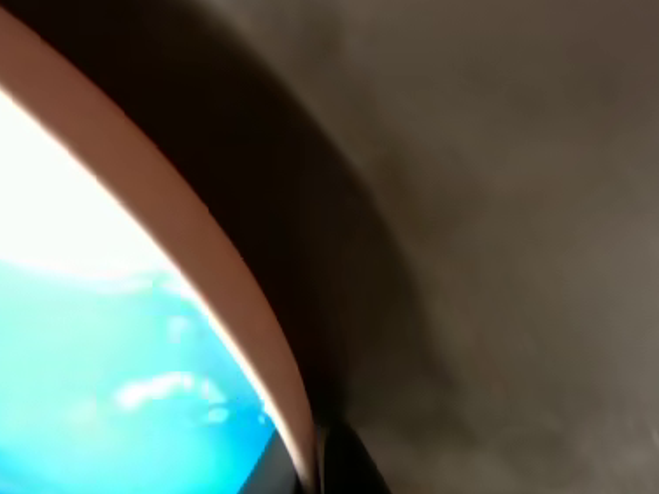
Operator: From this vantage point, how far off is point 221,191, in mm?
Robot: Somewhere near 79 mm.
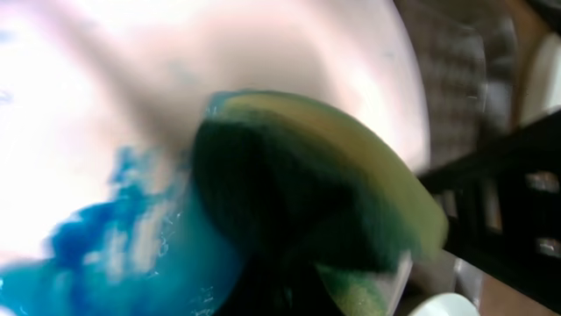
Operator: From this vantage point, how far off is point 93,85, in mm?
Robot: Somewhere near 73 mm.
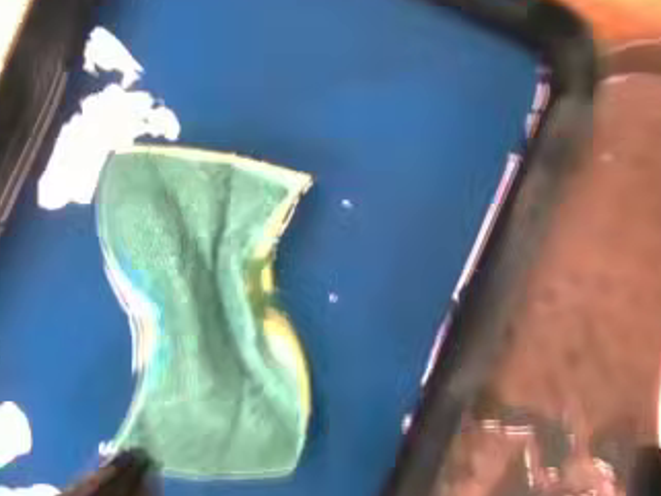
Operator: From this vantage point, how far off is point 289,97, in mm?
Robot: Somewhere near 259 mm.
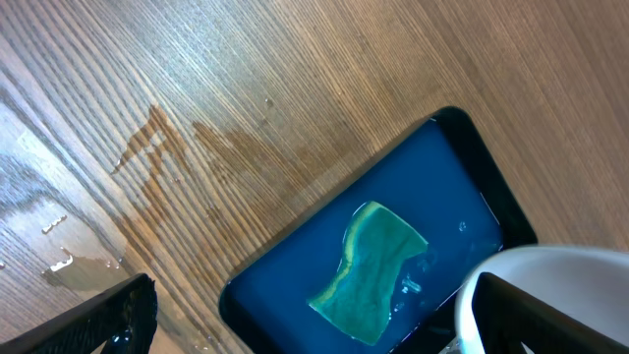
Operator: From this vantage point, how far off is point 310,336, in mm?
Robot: Somewhere near 302 mm.
